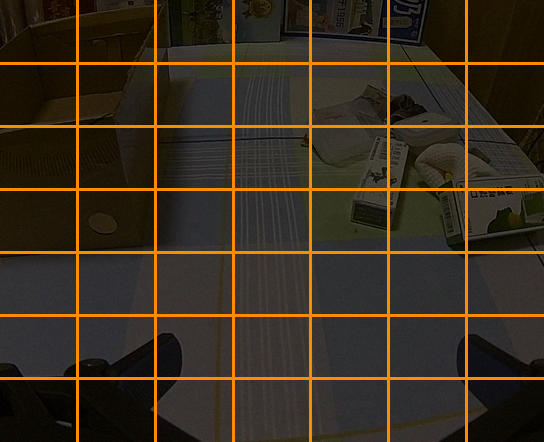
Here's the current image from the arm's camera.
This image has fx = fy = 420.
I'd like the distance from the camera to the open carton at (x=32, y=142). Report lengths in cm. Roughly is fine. 27 centimeters
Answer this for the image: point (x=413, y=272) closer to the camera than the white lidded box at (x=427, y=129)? yes
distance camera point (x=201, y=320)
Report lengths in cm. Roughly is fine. 31 centimeters
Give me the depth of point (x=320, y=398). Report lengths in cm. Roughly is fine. 26 centimeters
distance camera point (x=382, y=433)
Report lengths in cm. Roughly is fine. 24 centimeters
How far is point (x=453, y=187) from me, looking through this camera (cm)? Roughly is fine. 35 centimeters
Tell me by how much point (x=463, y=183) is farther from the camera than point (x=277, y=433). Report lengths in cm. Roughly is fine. 10 centimeters
